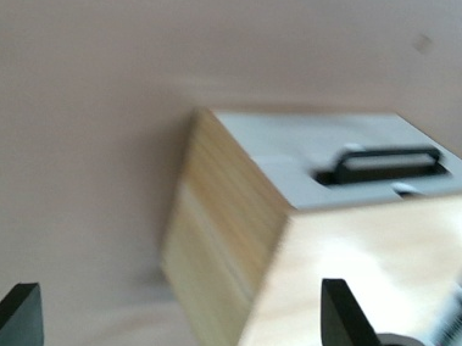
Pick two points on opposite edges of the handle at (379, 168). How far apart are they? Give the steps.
Real span ≈ 3.7 cm
Endpoints: (378, 147), (380, 180)
Span in the image = sqrt((380 - 378)^2 + (180 - 147)^2) = 33 px
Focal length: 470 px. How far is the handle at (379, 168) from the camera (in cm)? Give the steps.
Depth = focal length * real span / span in the image = 470 * 3.7 / 33 = 52.7 cm
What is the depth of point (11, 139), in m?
0.493
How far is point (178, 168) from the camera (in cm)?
60.9
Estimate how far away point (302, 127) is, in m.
0.595
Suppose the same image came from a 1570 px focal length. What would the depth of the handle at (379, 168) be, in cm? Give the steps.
Depth = focal length * real span / span in the image = 1570 * 3.7 / 33 = 176.0 cm
